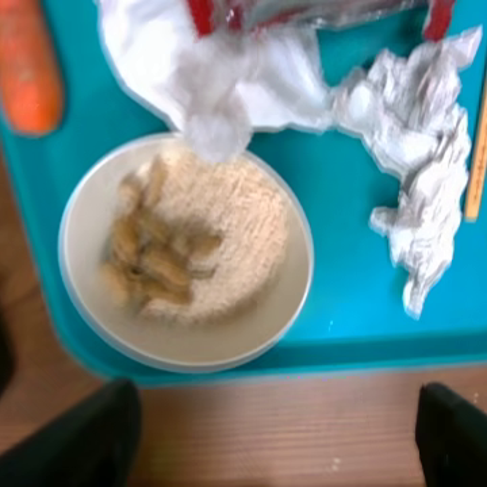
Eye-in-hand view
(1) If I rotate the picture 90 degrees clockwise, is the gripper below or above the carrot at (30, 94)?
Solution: below
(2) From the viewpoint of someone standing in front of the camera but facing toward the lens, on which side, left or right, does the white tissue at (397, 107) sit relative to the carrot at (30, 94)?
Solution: left
